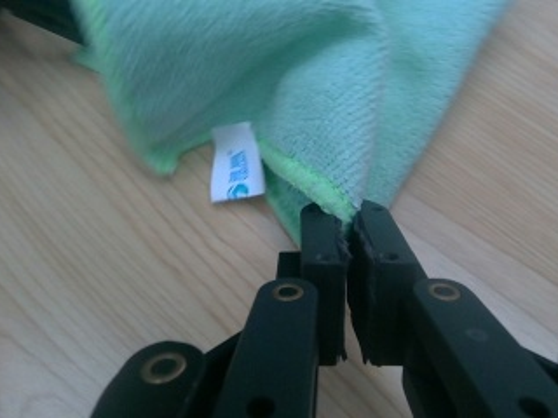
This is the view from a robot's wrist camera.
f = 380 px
| the white label located at [236, 162] distance to camera | 13.4 cm |
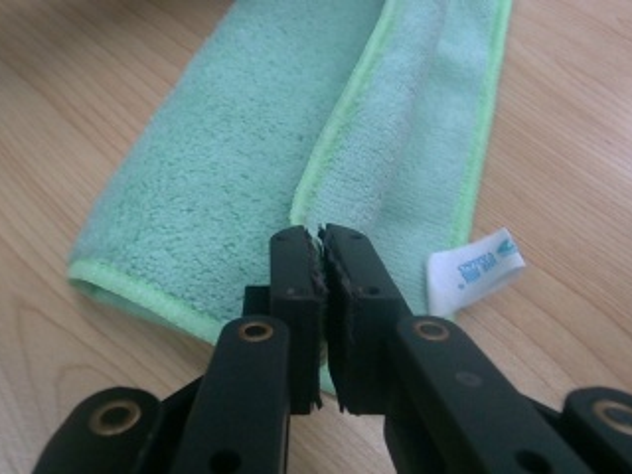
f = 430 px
| the small white care label located at [473, 267] distance to camera | 14.1 cm |
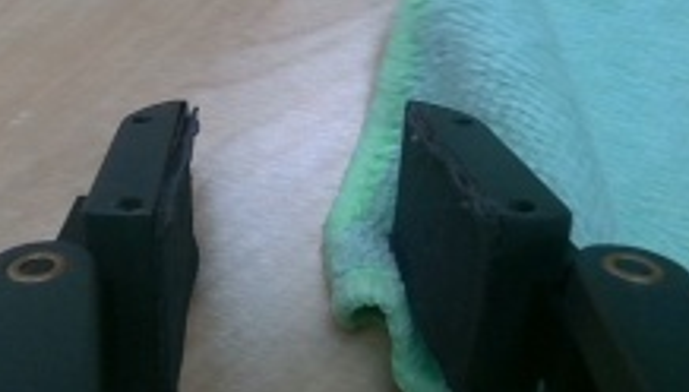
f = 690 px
| the surface at [513, 377] distance to camera | 8.1 cm |
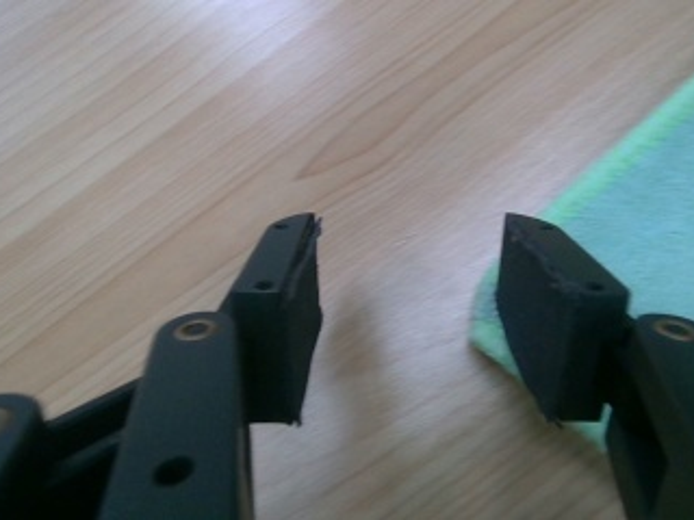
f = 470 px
| the surface at [601, 29] distance to camera | 13.8 cm |
